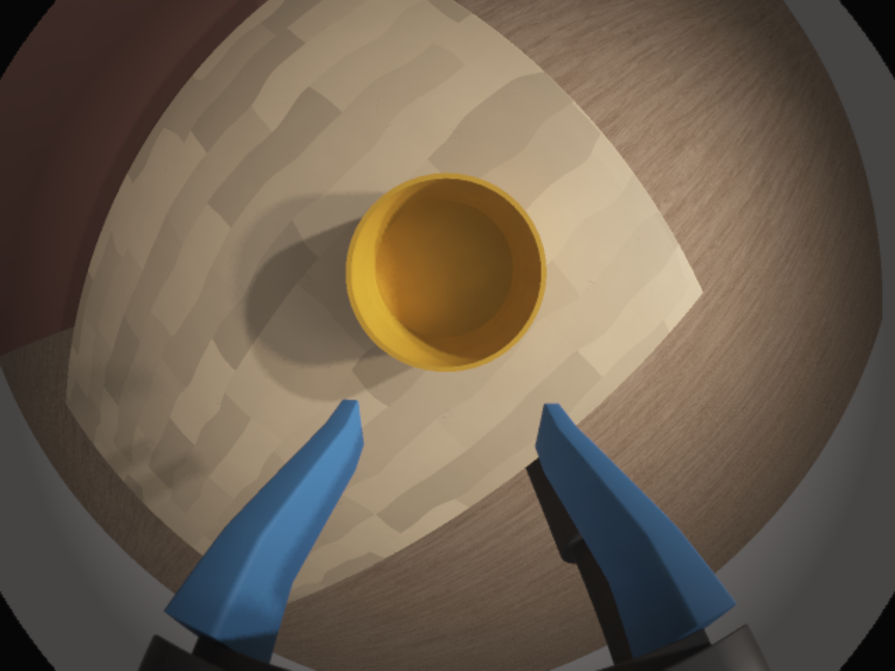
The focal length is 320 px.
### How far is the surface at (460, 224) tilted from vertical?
90 degrees

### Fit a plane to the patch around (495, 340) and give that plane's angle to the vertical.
5 degrees

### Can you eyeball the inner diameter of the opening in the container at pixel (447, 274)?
0.119 m

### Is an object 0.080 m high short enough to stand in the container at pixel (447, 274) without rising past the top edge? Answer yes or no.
no

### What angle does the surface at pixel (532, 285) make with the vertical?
5 degrees

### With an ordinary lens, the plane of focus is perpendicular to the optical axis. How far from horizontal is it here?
15 degrees

